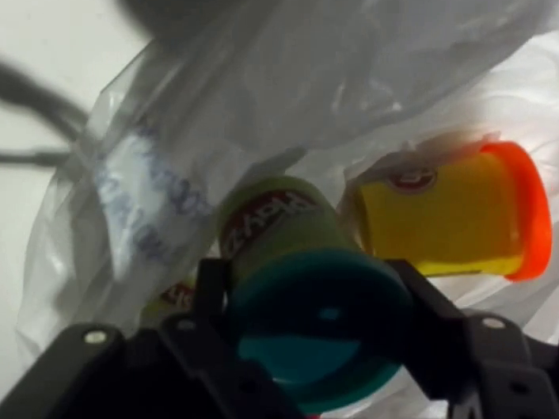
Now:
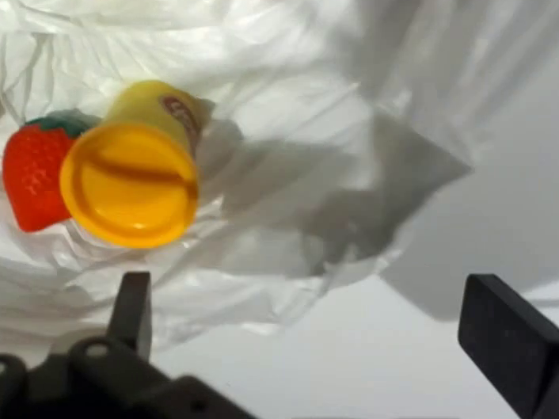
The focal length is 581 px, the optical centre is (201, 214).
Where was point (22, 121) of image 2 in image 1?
hidden
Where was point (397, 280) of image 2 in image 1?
hidden
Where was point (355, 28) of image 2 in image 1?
hidden
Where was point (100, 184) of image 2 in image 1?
out of view
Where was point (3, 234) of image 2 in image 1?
out of view
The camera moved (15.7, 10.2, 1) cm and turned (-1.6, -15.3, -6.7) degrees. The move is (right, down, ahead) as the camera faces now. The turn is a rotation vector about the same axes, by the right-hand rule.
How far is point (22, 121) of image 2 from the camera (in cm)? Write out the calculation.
Match in image 1: hidden, so can't triangulate
Depth ≈ 24.1 cm
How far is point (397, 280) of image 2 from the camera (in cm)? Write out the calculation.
Match in image 1: hidden, so can't triangulate
Depth ≈ 30.0 cm
